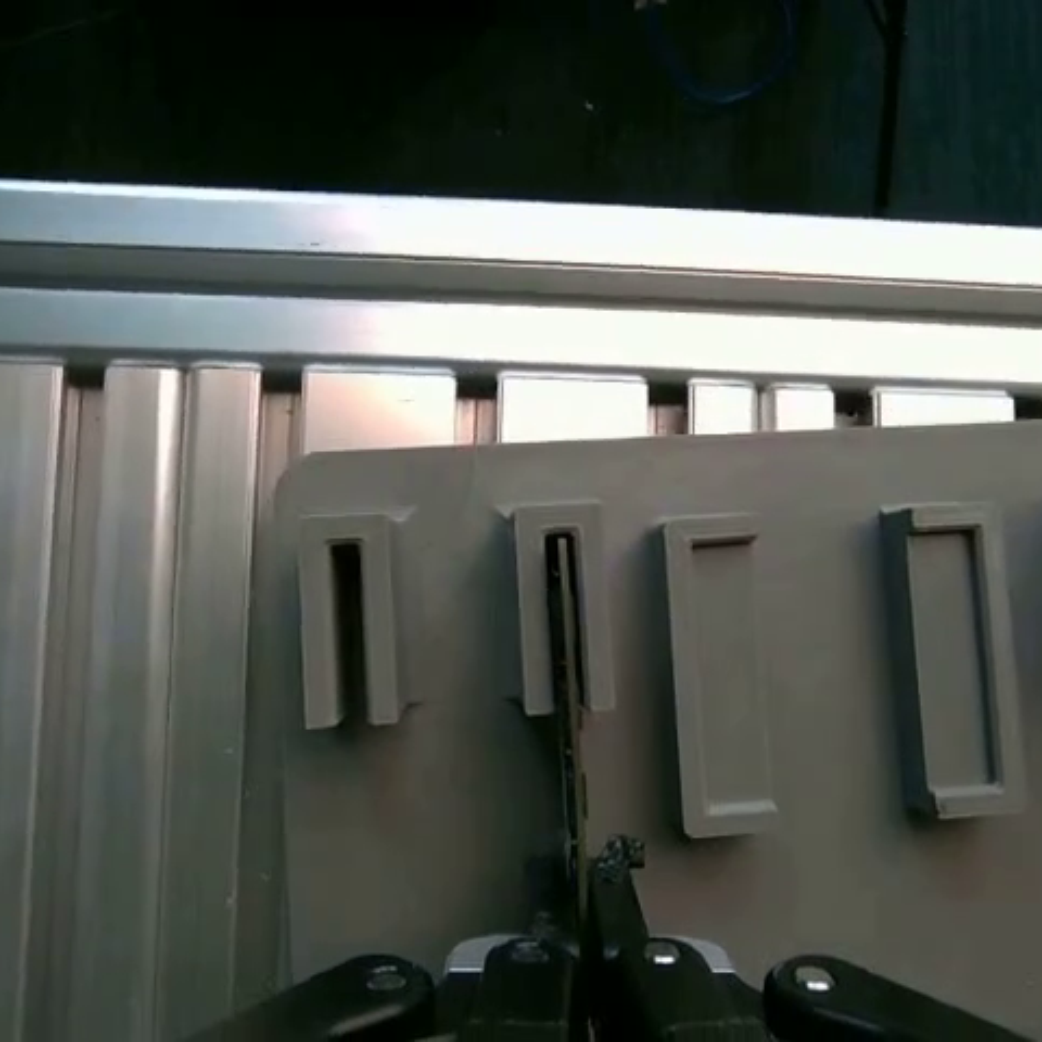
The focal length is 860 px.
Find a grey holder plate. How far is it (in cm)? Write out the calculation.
Location: (839, 667)
Opposite edges: (744, 437), (760, 970)
Size in the image = sqrt((760 - 744)^2 + (970 - 437)^2) = 533 px
True size ≈ 10.4 cm
Distance from the camera = focal length * true size / size in the image = 860 * 10.4 / 533 = 16.8 cm
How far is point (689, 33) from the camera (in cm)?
105.0
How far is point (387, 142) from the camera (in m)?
1.014
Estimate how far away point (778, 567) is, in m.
0.170
